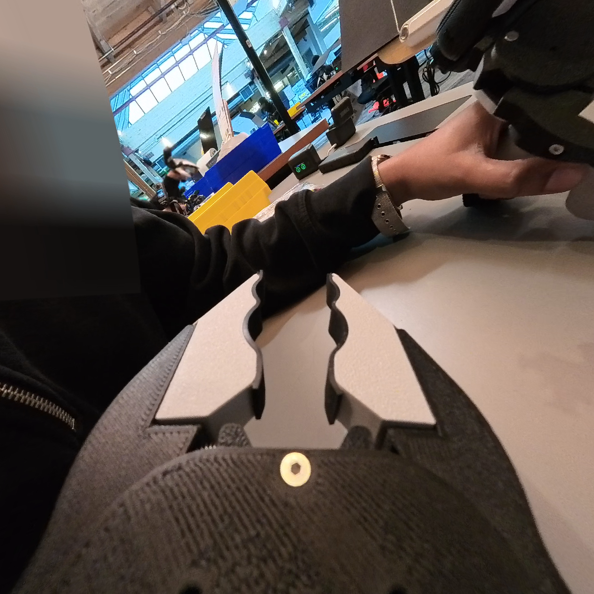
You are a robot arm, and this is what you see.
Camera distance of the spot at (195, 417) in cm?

6.3 cm.

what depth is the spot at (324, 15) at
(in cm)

475.1 cm.

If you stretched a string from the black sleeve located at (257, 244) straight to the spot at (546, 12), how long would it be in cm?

24.6 cm.

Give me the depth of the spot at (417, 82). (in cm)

200.8 cm.

